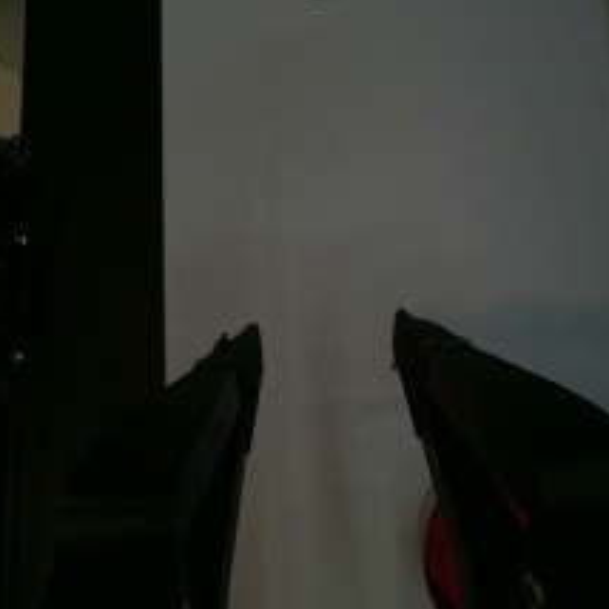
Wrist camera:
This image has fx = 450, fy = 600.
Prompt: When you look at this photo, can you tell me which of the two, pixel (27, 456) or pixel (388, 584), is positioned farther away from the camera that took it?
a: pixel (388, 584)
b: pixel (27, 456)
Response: b

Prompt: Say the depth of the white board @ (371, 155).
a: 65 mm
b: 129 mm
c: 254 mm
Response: c

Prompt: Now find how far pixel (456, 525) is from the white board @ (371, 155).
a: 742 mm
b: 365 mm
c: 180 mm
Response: c

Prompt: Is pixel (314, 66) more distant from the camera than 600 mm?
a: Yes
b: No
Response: b

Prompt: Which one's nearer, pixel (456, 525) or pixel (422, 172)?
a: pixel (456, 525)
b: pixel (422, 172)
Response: a

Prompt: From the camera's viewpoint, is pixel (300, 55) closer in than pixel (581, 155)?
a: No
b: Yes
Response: a

